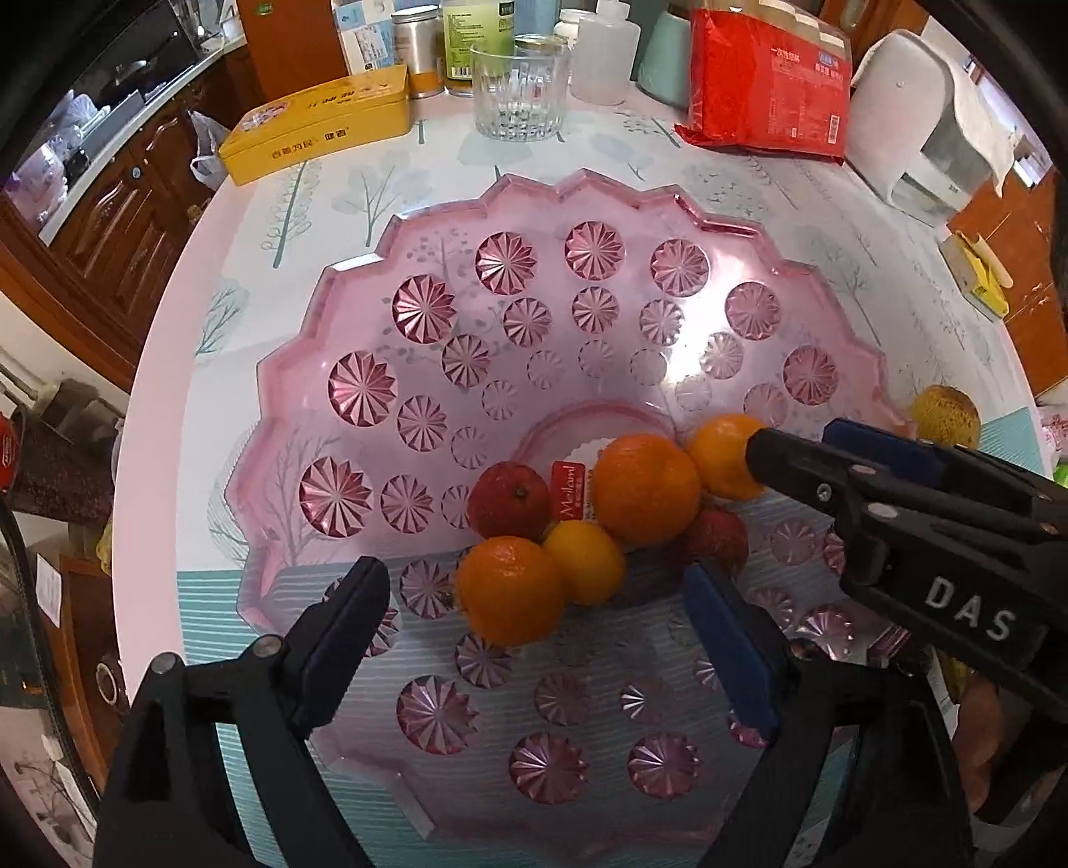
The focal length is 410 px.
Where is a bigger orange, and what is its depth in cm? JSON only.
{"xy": [647, 483], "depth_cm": 14.6}
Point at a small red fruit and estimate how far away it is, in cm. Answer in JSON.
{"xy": [509, 501], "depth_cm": 15.1}
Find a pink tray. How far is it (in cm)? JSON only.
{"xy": [532, 320], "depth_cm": 18.6}
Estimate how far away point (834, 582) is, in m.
0.139
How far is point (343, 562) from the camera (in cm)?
12.9
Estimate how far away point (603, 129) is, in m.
0.292
